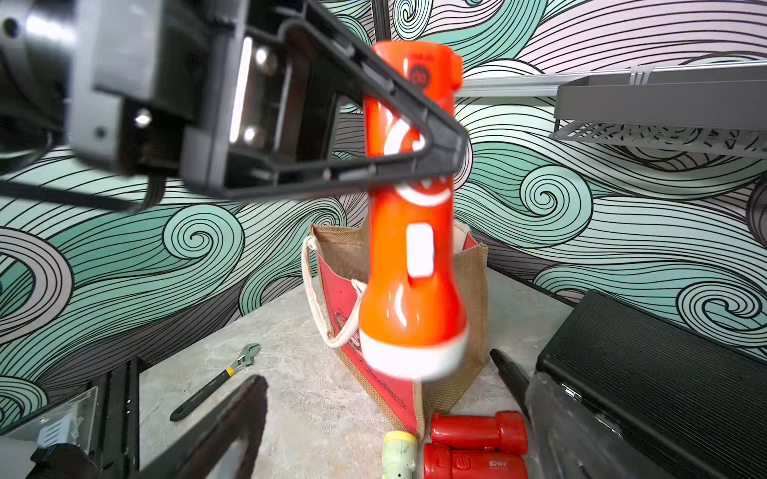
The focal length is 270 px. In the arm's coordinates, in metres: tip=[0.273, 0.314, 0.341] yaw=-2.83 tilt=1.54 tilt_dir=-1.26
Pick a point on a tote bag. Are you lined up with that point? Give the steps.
Tote bag: pixel (473, 274)
Going straight down, the gripper lands: below the picture
Offset right in the picture ≈ 0.100 m
Offset up in the picture ≈ 0.243 m
Picture right, in the arm's axes = (cos(yaw), sin(yaw)) = (cos(-2.83), sin(-2.83)) = (-0.952, -0.307)
Picture up, in the arm's axes = (-sin(yaw), cos(yaw)) = (0.307, -0.952)
Move = offset right × picture right + offset up × picture up = 0.100 × (-0.952, -0.307) + 0.243 × (0.307, -0.952) = (-0.021, -0.262) m
New position = tip + move = (0.273, 0.314) + (-0.021, -0.262) = (0.252, 0.052) m
Length of the move = √((-0.021)² + (-0.262)²) = 0.263 m
Lined up (within 0.02 m)? 0.263 ≥ 0.02, so no
